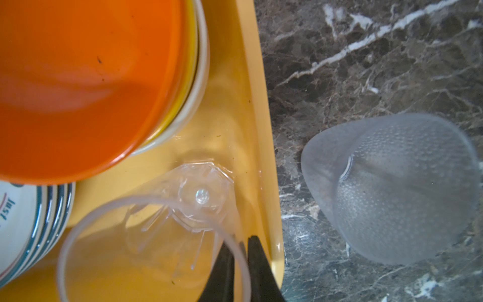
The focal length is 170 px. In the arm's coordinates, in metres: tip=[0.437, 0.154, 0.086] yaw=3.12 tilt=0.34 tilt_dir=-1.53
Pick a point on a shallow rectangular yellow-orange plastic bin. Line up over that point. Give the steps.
Shallow rectangular yellow-orange plastic bin: pixel (227, 134)
Where the gripper would land: (239, 246)
Error right in the picture: about -0.012 m
Error up in the picture: about 0.055 m
Picture right, in the arm's axes = (cos(yaw), sin(yaw)) = (cos(3.12), sin(3.12)) = (-1.000, 0.022)
Picture up, in the arm's axes = (-sin(yaw), cos(yaw)) = (-0.022, -1.000)
Move = error right * picture right + error up * picture up = -0.012 * (-1.000, 0.022) + 0.055 * (-0.022, -1.000) = (0.011, -0.055) m
Target = tip + move = (0.437, 0.154) + (0.011, -0.055) = (0.448, 0.099) m
Length of the move = sqrt(0.011^2 + (-0.055)^2) = 0.056 m
Already lined up (within 0.02 m)? 0.056 >= 0.02, so no
